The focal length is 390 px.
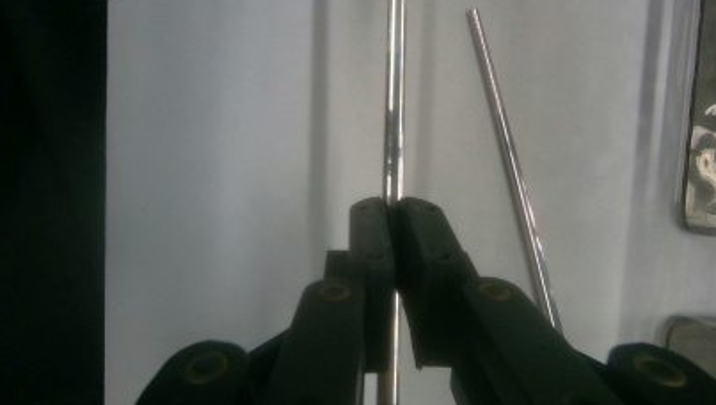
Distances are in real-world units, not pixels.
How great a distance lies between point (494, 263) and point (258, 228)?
0.324 feet

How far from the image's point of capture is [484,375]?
2.26 inches

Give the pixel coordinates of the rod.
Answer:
[393, 103]

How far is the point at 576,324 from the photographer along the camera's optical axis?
0.568 feet

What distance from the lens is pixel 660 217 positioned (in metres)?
0.178

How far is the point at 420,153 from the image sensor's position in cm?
15.5

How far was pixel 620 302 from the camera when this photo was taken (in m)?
0.177

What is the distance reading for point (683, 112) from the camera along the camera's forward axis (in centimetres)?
17.6

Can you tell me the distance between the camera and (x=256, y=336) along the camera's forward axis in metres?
0.148

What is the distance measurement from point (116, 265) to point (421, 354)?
0.116m

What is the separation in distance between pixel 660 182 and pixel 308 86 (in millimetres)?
165

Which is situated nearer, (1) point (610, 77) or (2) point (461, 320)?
(2) point (461, 320)

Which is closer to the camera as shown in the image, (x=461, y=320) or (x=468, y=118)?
(x=461, y=320)

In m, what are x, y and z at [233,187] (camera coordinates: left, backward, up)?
(0.046, -0.143, 0.006)

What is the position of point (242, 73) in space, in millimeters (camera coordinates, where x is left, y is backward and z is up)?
(42, -141, 47)

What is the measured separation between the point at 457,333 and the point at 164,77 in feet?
0.420

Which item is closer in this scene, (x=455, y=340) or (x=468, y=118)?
(x=455, y=340)

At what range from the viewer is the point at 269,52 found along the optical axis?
0.142m
